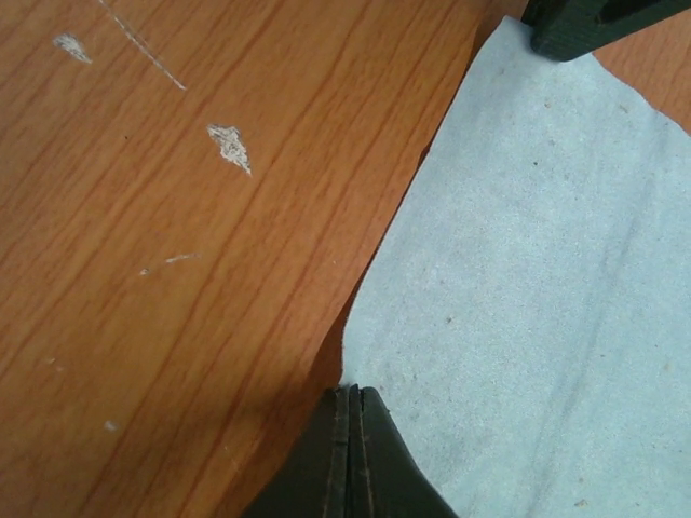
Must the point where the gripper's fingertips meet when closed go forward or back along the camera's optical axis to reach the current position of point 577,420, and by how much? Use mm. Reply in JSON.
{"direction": "forward", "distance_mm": 20}

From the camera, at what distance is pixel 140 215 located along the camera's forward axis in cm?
9.1

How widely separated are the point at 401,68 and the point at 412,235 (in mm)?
44

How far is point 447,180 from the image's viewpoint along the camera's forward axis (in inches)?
4.34

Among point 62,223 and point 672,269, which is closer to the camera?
point 62,223

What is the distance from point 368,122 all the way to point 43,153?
7.2 cm

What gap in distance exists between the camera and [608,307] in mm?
121

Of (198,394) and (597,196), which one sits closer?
(198,394)

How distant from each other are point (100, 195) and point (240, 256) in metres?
0.032

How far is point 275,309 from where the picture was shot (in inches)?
3.80

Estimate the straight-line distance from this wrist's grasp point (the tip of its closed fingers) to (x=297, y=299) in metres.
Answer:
0.028

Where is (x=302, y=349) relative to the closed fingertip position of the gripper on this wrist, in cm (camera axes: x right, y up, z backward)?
(-1.0, 1.4, -0.2)

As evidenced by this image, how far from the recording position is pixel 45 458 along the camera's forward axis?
3.24 inches

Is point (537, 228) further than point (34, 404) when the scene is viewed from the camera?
Yes

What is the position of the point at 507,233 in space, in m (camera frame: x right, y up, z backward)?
(0.045, 0.007, -0.114)

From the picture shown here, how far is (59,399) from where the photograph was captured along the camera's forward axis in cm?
8.4

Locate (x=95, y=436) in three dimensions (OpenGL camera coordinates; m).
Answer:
(-0.050, -0.036, -0.085)

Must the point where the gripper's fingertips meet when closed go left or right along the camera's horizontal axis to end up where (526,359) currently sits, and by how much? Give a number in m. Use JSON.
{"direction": "right", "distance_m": 0.048}

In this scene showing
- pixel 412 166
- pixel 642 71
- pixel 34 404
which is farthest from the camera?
pixel 642 71

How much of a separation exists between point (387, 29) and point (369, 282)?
6.6 centimetres

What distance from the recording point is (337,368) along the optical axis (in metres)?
0.099

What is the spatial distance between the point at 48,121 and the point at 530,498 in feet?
0.475

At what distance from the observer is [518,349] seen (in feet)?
0.367

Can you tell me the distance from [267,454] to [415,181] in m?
0.074

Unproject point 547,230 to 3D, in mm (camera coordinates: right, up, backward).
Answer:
(58, 8, -118)

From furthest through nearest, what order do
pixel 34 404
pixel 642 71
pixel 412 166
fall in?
pixel 642 71 > pixel 412 166 > pixel 34 404

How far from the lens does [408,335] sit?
10.4cm
